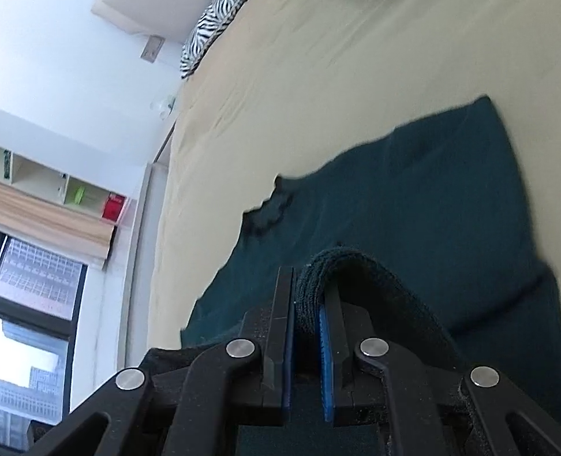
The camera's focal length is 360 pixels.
(1) how far away is the garment located at (423, 209) from the camera in this shot
Answer in a sentence.
Solution: The garment located at (423, 209) lies at roughly 10.3 inches from the camera.
(2) Point (359, 19) to the garment located at (423, 209), how far? Answer in a sentence.
Solution: The distance from point (359, 19) to the garment located at (423, 209) is 12.3 inches.
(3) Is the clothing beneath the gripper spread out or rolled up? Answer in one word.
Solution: Spread
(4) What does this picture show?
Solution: A black two-fingered gripper is over a dark shirt spread out on a large beige surface that looks like a bed, with a window and shelves off to the left.
(5) Are the camera and point (45, 56) more than 100 inches apart? (Y/N)
Solution: N.
(6) Work out how far point (64, 62) is from point (388, 90). Answer in a sentence.
Solution: From point (64, 62) to point (388, 90) it is 87.8 inches.
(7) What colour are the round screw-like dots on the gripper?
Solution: The round dots are a pale, whitish colour.
